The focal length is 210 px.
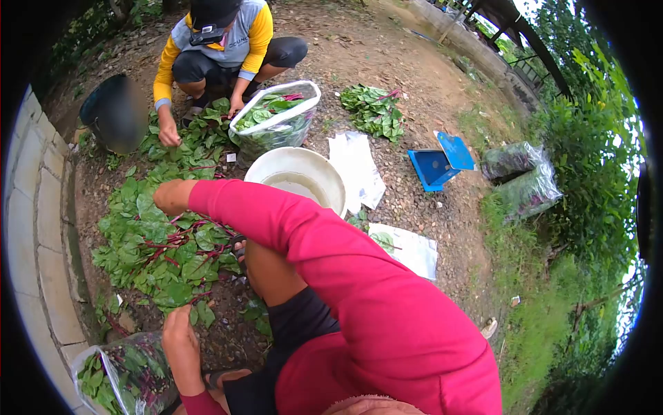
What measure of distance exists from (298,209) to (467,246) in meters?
1.314

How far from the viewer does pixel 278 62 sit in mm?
775

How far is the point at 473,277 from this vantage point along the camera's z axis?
1070 millimetres

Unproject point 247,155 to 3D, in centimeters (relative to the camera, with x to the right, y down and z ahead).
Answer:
(-35.0, -23.3, 81.8)

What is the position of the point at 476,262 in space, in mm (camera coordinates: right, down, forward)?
(981, 342, 1164)

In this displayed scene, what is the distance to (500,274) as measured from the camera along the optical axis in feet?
4.118

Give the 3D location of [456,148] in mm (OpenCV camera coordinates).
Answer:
(704, -352, 1008)

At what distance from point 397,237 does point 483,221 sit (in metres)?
0.855

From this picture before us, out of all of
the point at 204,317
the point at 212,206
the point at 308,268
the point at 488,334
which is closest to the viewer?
the point at 308,268

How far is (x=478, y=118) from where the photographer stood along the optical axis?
182.1 centimetres

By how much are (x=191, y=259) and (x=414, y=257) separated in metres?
0.977

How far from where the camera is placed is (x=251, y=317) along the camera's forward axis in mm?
681

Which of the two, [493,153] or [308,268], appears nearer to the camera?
[308,268]

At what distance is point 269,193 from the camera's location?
0.994 feet

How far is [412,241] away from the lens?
1.009 metres

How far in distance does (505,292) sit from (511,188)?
874 millimetres

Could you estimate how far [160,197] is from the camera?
317 mm

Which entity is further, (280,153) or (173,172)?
(173,172)

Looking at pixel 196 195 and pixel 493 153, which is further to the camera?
pixel 493 153

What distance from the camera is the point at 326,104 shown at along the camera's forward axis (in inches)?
45.77

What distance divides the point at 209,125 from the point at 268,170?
467 millimetres

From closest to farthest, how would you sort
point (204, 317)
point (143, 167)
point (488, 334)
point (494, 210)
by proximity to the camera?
point (204, 317)
point (143, 167)
point (488, 334)
point (494, 210)

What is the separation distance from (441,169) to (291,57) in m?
1.070
